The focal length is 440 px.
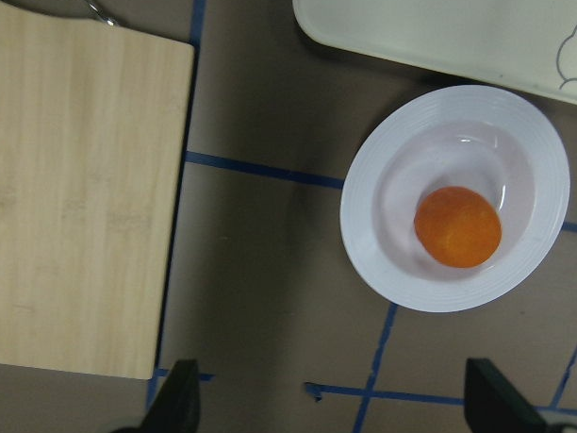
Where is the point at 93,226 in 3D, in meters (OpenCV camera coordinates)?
(-0.175, 0.009, 0.394)

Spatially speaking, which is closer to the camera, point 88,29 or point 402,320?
point 88,29

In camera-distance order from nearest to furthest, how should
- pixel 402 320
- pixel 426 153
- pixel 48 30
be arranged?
pixel 48 30
pixel 426 153
pixel 402 320

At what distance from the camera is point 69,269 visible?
40.6 centimetres

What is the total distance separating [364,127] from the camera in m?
0.405

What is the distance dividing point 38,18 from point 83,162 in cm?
11.4

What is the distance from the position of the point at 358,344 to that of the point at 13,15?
1.441 ft

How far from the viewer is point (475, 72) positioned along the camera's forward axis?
0.395m

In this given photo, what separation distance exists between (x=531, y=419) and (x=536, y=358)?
0.486m

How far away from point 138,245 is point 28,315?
12.8cm

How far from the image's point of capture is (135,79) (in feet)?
1.173

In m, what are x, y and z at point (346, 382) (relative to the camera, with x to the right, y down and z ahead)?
(0.066, 0.190, 0.500)

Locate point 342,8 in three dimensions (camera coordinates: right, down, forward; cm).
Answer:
(4.5, -17.4, 36.5)

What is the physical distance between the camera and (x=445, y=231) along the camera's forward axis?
0.379 meters

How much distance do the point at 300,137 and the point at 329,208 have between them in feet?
0.249

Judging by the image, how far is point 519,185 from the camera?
0.424 meters

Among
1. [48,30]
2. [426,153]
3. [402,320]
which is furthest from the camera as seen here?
[402,320]

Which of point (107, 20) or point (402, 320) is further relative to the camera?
point (402, 320)

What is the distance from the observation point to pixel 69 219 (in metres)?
0.389

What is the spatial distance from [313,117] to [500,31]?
18.2 centimetres

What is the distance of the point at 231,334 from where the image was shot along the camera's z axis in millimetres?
463

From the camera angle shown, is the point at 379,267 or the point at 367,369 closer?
the point at 379,267

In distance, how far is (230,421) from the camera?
501 millimetres
